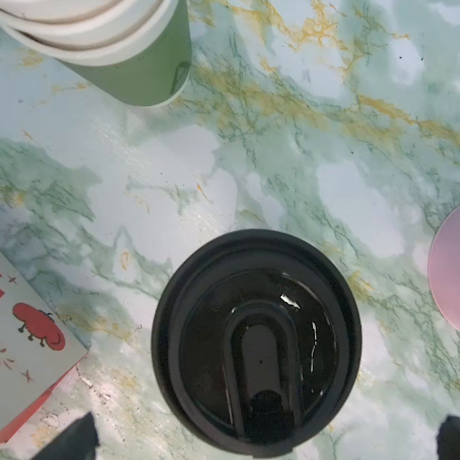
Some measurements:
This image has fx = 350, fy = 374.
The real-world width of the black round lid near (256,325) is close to 3.3 inches.
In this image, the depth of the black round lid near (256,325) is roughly 5.4 inches.
